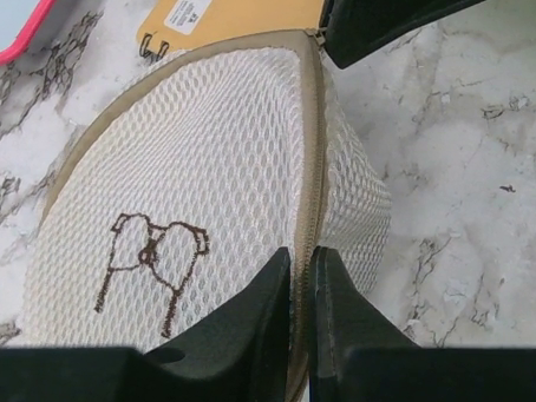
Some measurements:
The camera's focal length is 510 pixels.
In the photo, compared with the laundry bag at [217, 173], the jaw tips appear lower.
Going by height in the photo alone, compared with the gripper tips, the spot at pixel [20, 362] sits lower.
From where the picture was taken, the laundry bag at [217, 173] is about 17 centimeters away.
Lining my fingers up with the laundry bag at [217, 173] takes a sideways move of 3 centimeters to the left.
